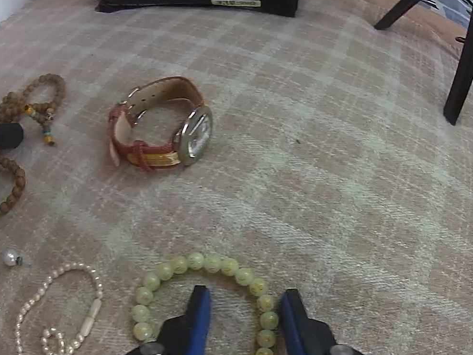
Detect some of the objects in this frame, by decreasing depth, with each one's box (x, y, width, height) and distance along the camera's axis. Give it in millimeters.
wristwatch: [109, 76, 104, 95], 140 mm
pearl earring: [1, 249, 23, 18], 123 mm

